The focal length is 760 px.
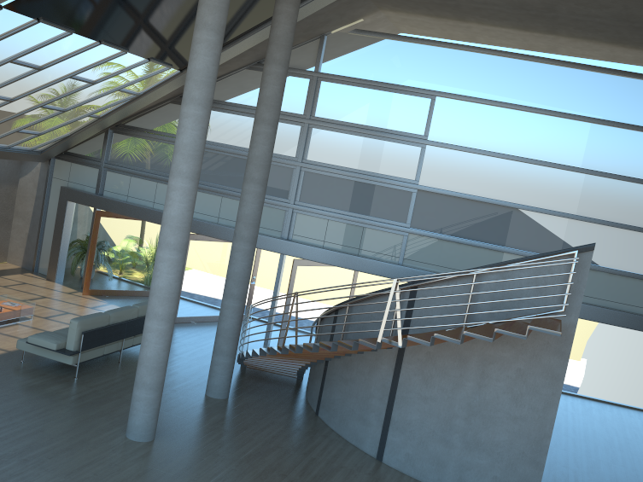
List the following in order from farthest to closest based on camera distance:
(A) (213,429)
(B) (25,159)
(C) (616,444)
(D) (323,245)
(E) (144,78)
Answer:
(B) (25,159) > (D) (323,245) > (E) (144,78) > (C) (616,444) > (A) (213,429)

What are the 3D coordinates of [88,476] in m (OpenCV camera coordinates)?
(-2.65, 2.68, 8.61)

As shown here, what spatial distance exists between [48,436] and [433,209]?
8.48 meters

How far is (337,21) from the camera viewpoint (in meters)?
14.8

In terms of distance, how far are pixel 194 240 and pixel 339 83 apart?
4515 millimetres

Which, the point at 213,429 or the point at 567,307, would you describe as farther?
the point at 213,429

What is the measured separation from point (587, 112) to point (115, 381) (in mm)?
9849

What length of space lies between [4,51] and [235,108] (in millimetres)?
5375

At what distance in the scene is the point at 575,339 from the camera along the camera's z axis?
937 inches

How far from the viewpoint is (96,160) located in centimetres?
1772

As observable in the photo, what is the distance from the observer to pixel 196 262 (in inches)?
646

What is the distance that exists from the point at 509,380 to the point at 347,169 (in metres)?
6.80

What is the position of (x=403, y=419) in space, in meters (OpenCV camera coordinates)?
(1.13, 2.47, 10.47)

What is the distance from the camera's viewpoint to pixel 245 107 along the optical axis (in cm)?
1602

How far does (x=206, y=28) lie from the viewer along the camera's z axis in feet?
30.4

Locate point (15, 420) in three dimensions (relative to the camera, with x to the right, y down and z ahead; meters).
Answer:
(-3.94, 2.31, 9.77)

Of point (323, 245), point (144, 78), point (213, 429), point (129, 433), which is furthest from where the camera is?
point (323, 245)

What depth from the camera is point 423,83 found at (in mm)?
14912

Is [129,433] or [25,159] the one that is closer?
[129,433]

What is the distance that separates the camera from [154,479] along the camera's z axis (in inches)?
348

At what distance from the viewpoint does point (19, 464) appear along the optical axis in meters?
8.58

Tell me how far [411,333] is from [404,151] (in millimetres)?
5542

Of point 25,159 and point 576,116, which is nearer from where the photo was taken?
point 576,116
